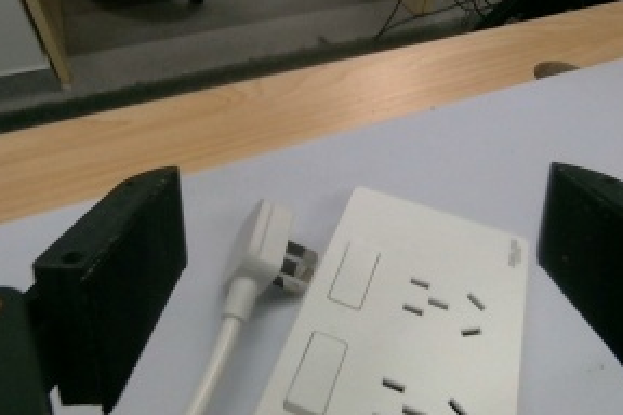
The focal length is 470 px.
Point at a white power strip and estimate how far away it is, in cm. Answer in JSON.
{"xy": [401, 353], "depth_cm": 17.3}
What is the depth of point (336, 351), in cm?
17.3
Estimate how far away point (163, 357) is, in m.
0.193
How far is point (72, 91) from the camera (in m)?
1.276
